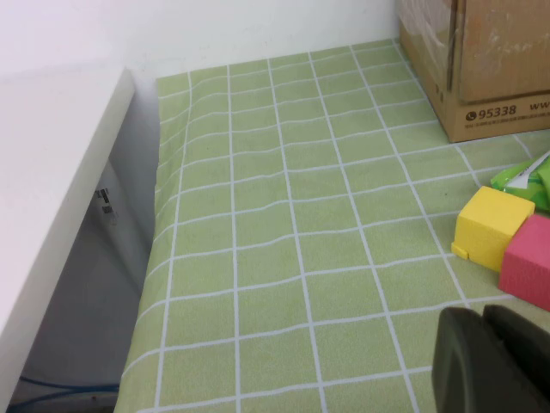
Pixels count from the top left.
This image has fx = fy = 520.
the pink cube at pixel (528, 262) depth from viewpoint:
307 mm.
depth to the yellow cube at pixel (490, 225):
331 mm.
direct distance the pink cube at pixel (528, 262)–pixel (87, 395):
1088 mm.
